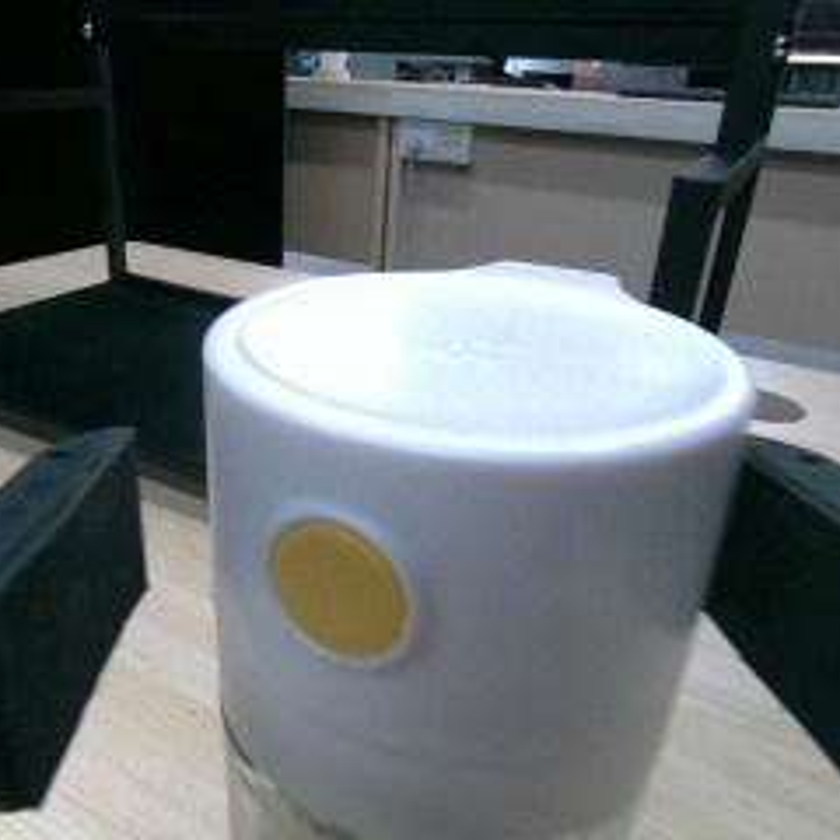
Trimming the picture from its right side, which would disappear sooner: the round yellow button at (x=337, y=586) or the white-lidded jar? Format: JSON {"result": "the white-lidded jar"}
In a pixel editor, which arrow, left or right, would you hold to drag a marker placed on the white-lidded jar over to the round yellow button at (x=337, y=586)? Format: JSON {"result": "left"}
Cropping slivers off the image's upper edge, which object is lost sooner, the white-lidded jar or the round yellow button at (x=337, y=586)? Format: JSON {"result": "the white-lidded jar"}
